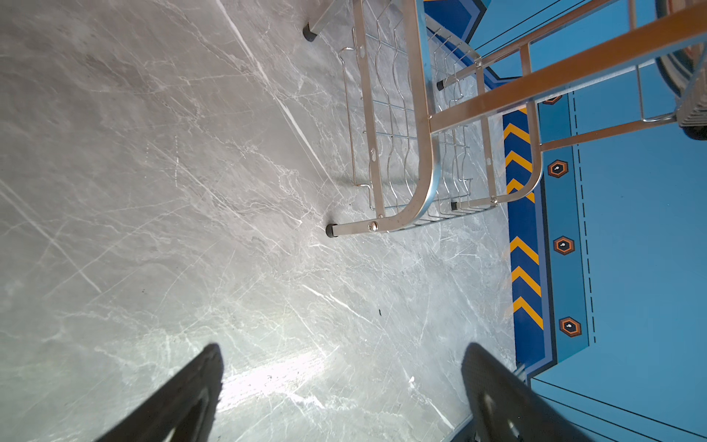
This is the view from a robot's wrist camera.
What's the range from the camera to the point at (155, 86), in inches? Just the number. 8.1
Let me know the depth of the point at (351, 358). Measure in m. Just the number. 0.316
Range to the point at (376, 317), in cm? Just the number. 34.7
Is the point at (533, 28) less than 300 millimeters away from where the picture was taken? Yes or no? No
